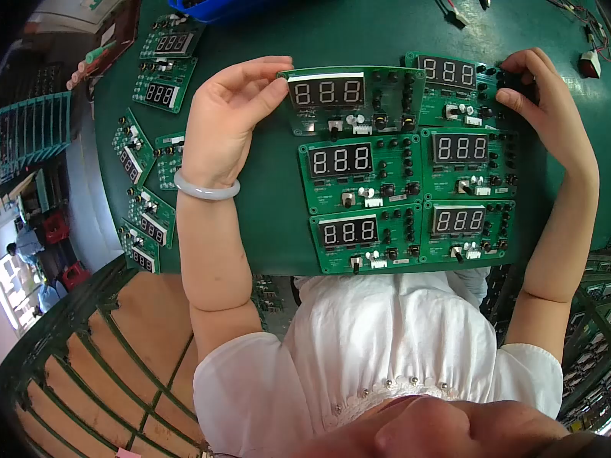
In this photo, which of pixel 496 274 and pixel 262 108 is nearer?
pixel 262 108

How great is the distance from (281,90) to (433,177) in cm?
16.5

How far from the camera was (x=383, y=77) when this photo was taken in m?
0.149

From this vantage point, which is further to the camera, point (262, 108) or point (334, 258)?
point (334, 258)

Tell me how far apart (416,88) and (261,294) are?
3.650 ft

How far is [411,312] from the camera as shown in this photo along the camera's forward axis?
0.838 ft

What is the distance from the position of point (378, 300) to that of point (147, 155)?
0.376 m

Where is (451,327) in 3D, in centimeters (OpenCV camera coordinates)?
(16.8, 11.5, 21.9)

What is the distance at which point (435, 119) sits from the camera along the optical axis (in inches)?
7.28

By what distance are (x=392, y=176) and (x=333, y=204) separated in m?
0.067

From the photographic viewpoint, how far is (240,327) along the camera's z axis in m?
0.262

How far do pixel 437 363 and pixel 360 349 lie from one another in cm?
9.1

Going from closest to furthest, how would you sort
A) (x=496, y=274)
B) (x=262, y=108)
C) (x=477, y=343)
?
(x=262, y=108), (x=477, y=343), (x=496, y=274)

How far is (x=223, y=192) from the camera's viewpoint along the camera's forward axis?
0.204m

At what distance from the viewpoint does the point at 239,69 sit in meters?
0.158

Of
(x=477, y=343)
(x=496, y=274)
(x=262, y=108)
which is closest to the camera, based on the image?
(x=262, y=108)

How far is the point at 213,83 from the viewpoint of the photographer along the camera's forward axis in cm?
15.8

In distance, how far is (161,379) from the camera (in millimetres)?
637

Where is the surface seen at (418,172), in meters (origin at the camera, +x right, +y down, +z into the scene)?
(0.111, -0.057, 0.208)

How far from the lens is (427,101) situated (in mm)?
180

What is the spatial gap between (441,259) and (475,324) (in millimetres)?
100

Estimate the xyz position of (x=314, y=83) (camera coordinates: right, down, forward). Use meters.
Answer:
(0.005, -0.114, 0.159)
